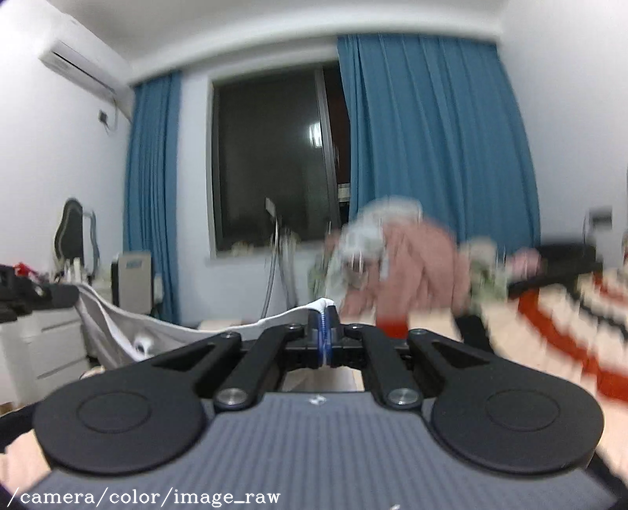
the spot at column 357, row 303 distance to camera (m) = 1.35
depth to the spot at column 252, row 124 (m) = 2.06
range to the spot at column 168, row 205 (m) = 1.93
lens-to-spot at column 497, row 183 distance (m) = 1.73
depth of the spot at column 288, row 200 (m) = 2.04
